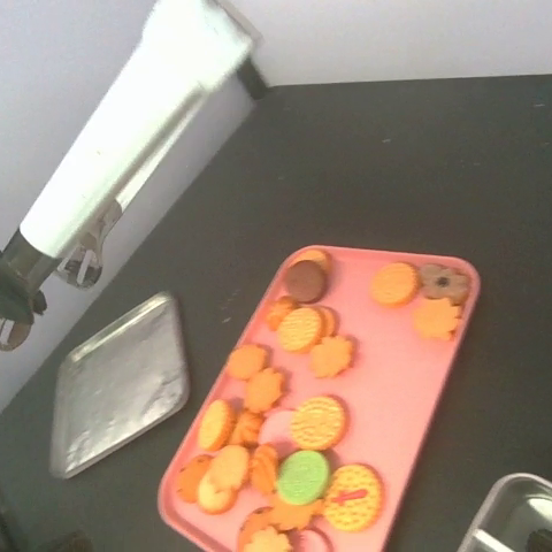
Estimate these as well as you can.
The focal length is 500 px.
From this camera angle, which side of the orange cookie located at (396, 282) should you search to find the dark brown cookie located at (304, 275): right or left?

Left

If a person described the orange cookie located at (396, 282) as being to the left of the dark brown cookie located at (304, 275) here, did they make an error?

Yes

